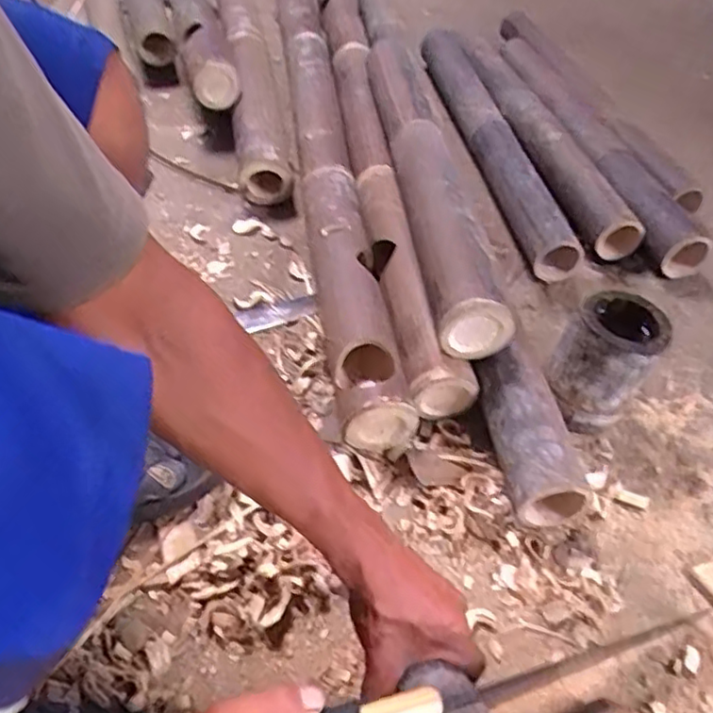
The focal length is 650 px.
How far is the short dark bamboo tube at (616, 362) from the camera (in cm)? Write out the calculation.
Edge pixels: (653, 304), (569, 429)
Actual size ≈ 16.6 cm
Size in the image = √((653 - 569)² + (429 - 304)²) = 151 px
Distance from the camera = focal length × actual size / size in the image = 650 × 16.6 / 151 = 71.5 cm
